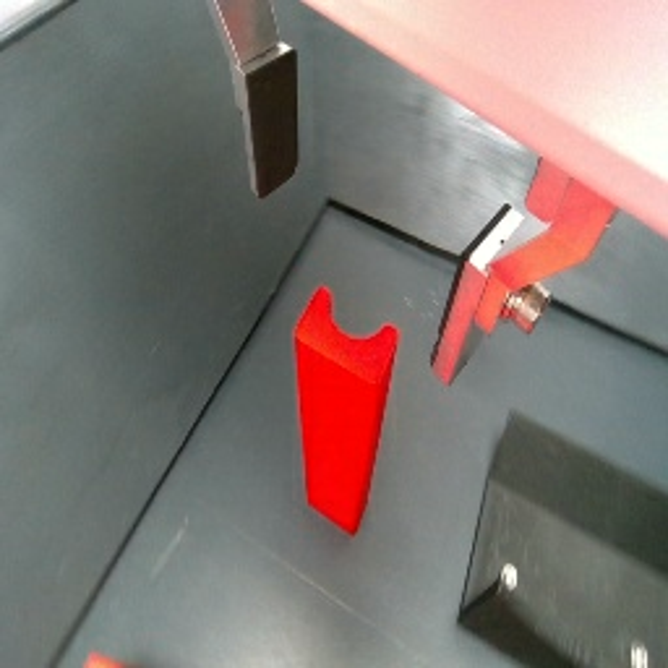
* **farther object (pixel (84, 588) | pixel (173, 434)):** pixel (173, 434)
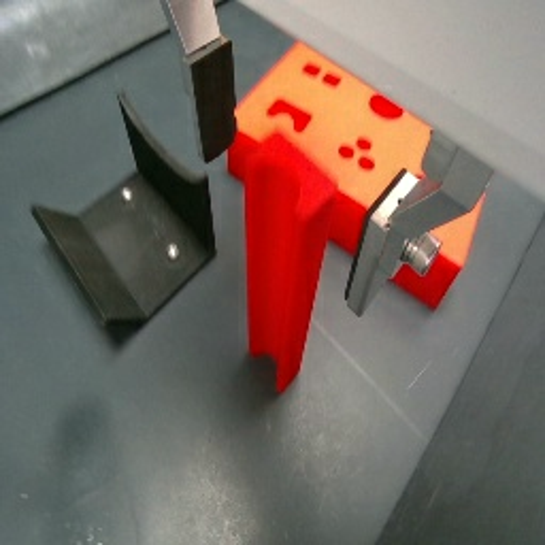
* **farther object (pixel (324, 275) | pixel (409, 507)):** pixel (324, 275)
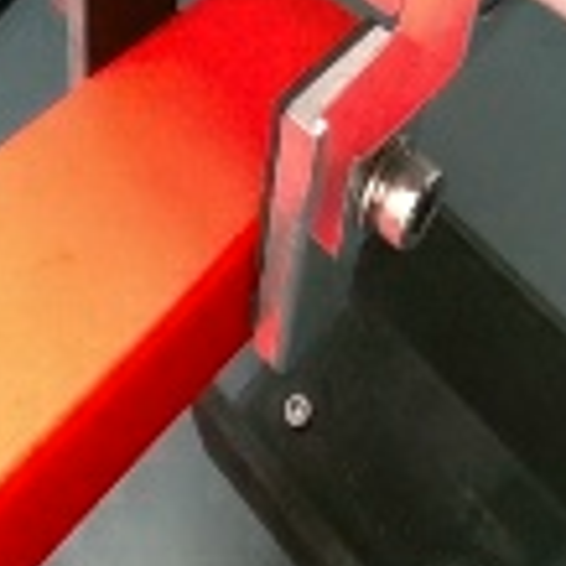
* **farther object (pixel (215, 459) | pixel (464, 163)):** pixel (464, 163)
